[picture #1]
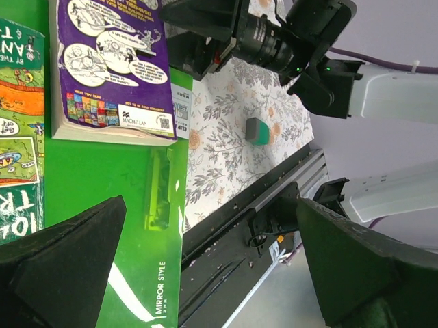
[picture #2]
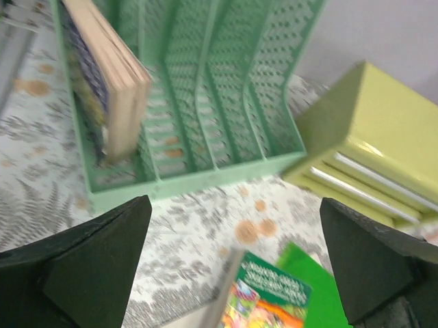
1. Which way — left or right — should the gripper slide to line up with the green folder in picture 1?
left
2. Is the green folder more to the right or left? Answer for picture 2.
right
